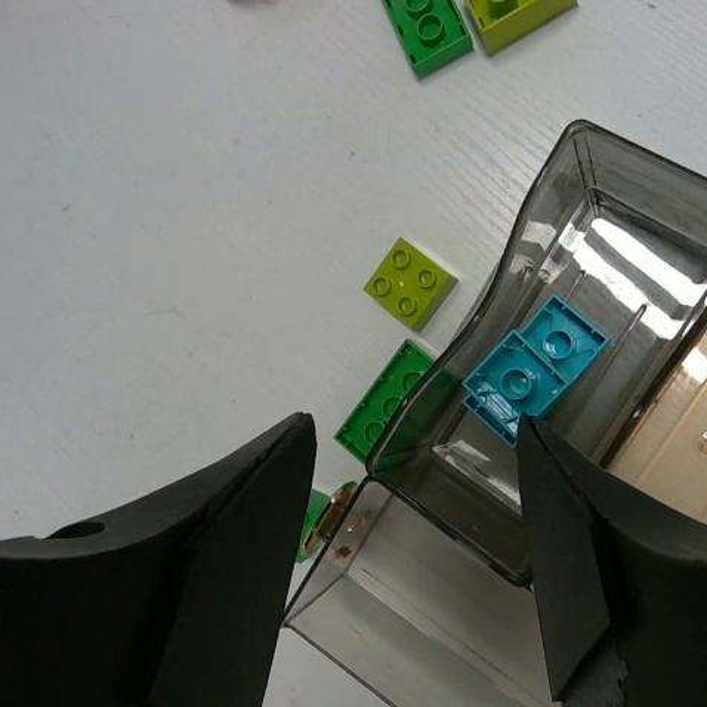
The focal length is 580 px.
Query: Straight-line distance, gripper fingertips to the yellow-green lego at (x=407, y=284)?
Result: about 5.4 in
